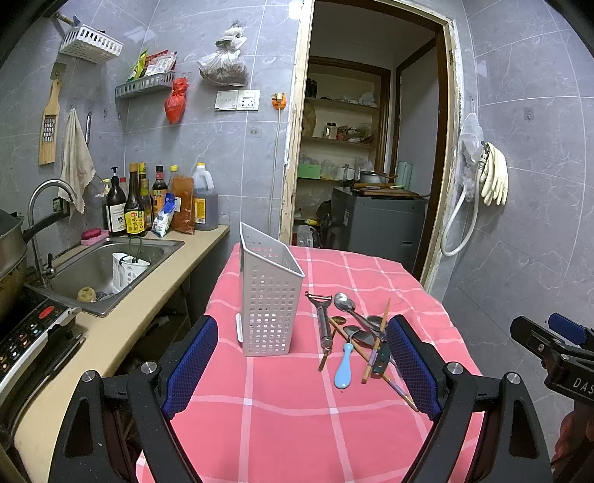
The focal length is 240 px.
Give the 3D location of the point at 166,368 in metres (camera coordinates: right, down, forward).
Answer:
(-0.047, 0.044, 0.066)

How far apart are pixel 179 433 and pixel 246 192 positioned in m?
0.825

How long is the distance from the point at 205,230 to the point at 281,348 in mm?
631

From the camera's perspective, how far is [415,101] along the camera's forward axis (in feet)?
4.586

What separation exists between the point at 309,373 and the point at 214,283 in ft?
2.605

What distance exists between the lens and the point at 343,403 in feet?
0.790

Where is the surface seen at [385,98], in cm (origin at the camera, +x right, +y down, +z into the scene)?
(80.2, -133.3, 178.5)

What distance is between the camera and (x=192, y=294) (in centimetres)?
99.7

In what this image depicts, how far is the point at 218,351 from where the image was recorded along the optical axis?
292 millimetres

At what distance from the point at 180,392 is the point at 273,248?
1.038ft

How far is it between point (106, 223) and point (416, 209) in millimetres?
1602

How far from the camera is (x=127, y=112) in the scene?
28.93 inches

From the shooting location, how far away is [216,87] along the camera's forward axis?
742 millimetres

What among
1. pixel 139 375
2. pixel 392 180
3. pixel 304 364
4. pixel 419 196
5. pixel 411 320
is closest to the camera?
pixel 139 375

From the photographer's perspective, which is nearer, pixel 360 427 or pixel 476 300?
pixel 360 427

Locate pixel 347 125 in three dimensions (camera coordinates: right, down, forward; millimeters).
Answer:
(476, -1114, 2023)

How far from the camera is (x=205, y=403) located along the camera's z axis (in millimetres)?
207

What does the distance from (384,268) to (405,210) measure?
2.627ft

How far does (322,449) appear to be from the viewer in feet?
0.577

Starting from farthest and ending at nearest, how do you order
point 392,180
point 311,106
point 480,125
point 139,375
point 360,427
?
point 311,106
point 392,180
point 480,125
point 360,427
point 139,375

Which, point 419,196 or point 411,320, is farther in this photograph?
point 419,196

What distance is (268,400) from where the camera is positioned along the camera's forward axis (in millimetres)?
235

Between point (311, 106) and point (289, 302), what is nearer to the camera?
point (289, 302)
